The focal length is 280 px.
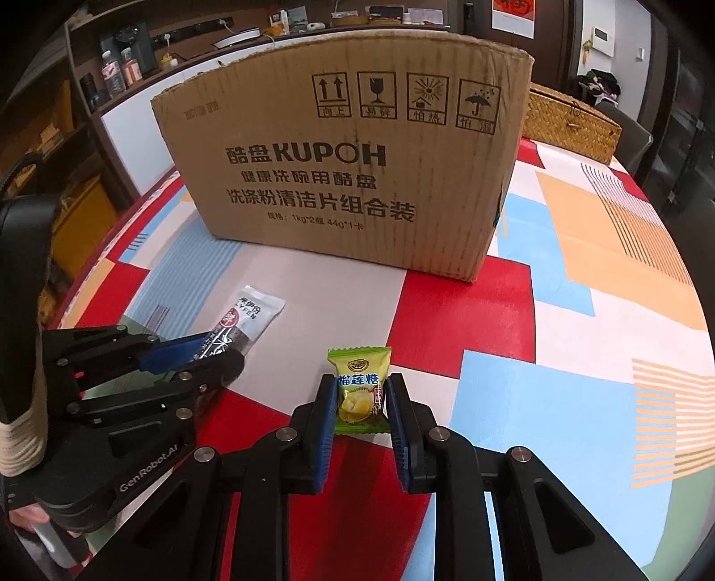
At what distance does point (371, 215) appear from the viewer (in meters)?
0.152

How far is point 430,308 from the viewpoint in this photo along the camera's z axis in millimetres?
170

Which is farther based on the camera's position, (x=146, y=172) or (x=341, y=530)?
(x=146, y=172)

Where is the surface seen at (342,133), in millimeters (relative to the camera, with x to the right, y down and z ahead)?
(-9, -82, 111)

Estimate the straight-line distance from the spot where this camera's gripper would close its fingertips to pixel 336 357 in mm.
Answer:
21

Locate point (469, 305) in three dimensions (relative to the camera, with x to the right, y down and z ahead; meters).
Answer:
(0.070, -0.002, 0.169)

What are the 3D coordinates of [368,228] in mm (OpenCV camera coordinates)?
(4, -48, 162)

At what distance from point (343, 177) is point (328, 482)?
159mm

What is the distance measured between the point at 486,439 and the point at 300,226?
17.5cm

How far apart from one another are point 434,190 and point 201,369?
14.9 cm

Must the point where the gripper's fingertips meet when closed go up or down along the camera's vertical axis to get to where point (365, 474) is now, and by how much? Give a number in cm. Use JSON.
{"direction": "down", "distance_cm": 4.8}

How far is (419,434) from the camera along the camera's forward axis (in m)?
0.075

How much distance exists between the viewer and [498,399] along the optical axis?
134 millimetres

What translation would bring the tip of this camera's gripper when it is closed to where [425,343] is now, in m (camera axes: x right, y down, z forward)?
(0.036, -0.016, 0.029)

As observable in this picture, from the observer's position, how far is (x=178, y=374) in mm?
108

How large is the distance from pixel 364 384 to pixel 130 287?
267 millimetres

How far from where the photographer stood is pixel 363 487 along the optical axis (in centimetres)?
11.7

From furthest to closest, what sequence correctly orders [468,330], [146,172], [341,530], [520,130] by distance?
[146,172], [468,330], [341,530], [520,130]

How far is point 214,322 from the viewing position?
0.178 metres

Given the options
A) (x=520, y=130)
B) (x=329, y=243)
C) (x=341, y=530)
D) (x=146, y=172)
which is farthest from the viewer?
(x=146, y=172)

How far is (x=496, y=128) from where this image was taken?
0.279ft

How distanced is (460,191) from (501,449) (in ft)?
0.440

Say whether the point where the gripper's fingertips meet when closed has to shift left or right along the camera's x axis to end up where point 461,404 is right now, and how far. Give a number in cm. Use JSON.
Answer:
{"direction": "right", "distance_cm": 5.3}

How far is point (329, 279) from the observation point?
189 millimetres

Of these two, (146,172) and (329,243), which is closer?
(329,243)

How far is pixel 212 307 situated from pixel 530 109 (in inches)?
19.56

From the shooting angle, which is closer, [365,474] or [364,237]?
[365,474]
